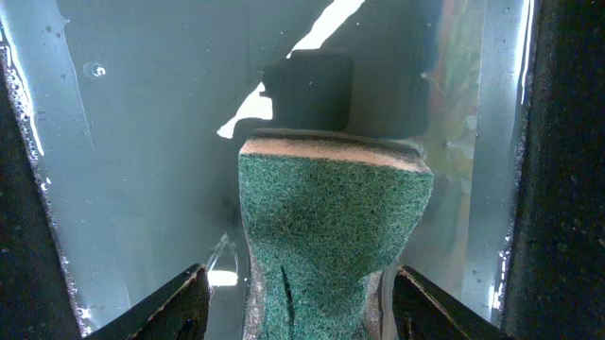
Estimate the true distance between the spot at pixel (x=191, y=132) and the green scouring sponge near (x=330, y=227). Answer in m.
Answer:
0.057 metres
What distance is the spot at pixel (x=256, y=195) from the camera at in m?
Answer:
0.082 metres
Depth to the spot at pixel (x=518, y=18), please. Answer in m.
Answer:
0.092 metres
